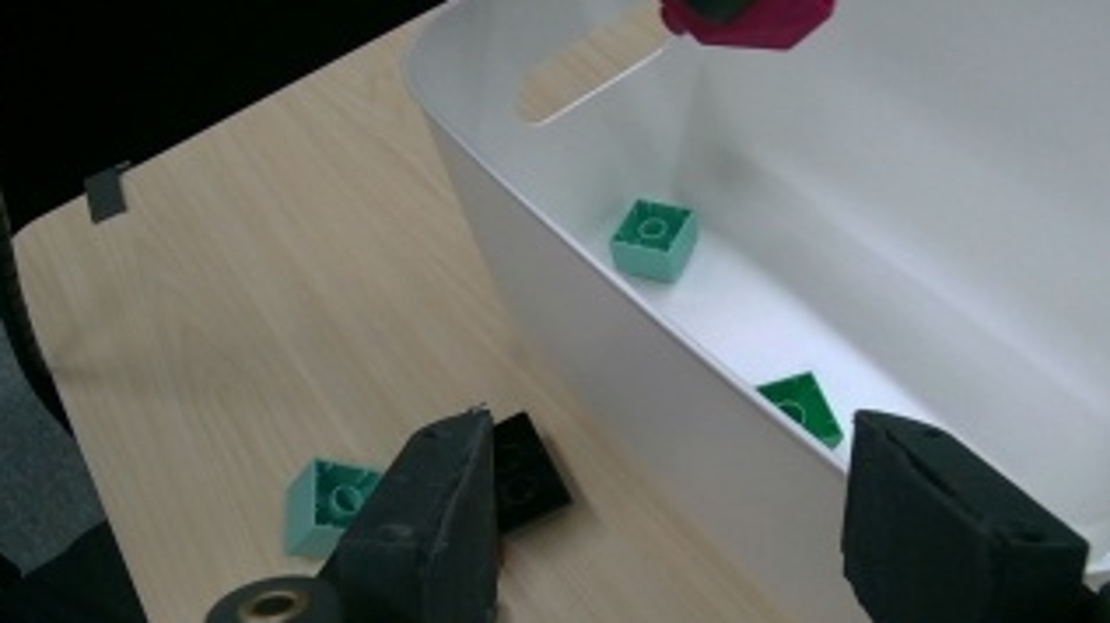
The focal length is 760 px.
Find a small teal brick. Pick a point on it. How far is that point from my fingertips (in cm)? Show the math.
Where the fingertips would meet: pixel (664, 460), depth ~ 11.2 cm
Small teal brick: pixel (330, 491), depth ~ 31.6 cm
Ahead = object depth - fingertip depth = 31.6 - 11.2 = 20.4 cm
Right of the fingertips ~ -12.3 cm
Down from the fingertips ~ 2.5 cm
Total distance = sqrt(ahead**2 + right**2 + down**2) = sqrt(20.4**2 + (-12.3)**2 + 2.5**2) = 24.0 cm
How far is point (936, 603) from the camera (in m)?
0.077
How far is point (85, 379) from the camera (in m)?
0.387
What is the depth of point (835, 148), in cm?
35.3
